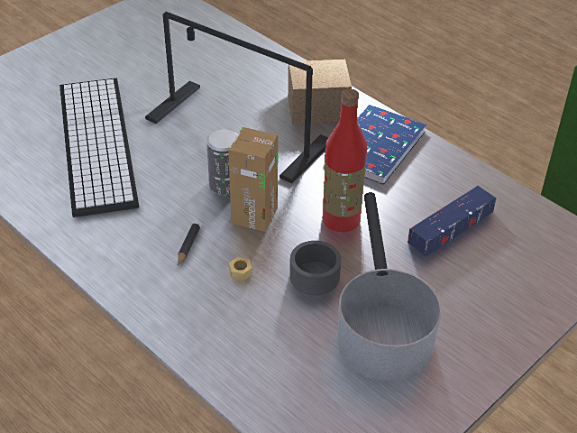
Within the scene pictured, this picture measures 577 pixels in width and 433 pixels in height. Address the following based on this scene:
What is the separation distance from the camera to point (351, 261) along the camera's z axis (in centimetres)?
176.6

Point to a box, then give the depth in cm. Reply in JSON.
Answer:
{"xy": [253, 179], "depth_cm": 173.4}

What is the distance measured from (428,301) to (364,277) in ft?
0.382

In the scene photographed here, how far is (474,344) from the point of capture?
1626 millimetres

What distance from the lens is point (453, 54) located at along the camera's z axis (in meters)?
3.920

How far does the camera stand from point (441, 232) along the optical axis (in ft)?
5.805

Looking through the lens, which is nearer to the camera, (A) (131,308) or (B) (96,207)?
(A) (131,308)

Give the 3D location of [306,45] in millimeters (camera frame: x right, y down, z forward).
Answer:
(74, -717, 3954)

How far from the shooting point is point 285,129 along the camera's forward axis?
204.9 centimetres

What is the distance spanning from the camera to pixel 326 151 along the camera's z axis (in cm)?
171.7

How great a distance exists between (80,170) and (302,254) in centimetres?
51.1

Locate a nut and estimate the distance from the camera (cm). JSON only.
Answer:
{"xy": [242, 272], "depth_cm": 171.2}

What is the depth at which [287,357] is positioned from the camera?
5.248 ft

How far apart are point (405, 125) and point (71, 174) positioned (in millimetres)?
711

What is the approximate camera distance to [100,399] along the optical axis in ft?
8.698

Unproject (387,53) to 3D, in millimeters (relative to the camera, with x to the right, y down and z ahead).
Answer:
(411, -677, 3919)

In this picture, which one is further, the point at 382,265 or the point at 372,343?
the point at 382,265

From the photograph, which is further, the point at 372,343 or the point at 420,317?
the point at 420,317

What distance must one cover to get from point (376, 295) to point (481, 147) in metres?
1.946
